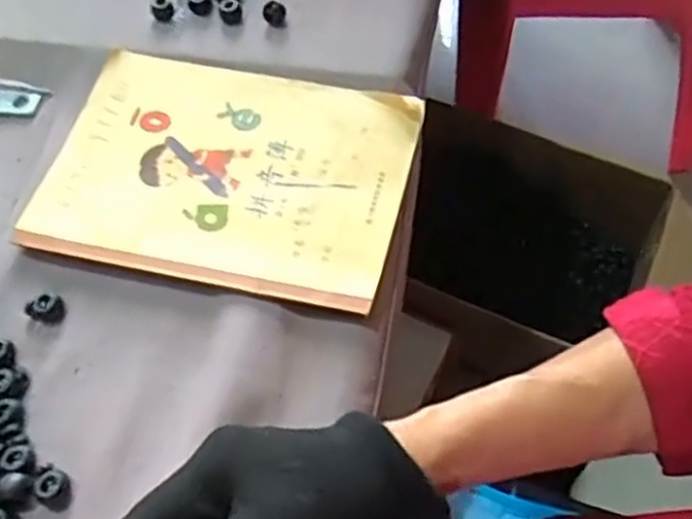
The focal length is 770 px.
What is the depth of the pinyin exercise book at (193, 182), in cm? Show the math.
Edges: (60, 149), (399, 218)
True size ≈ 20.2 cm
Size in the image = √((399 − 60)² + (218 − 149)²) = 346 px
Distance = focal length × true size ÷ size in the image = 770 × 20.2 ÷ 346 = 45.0 cm
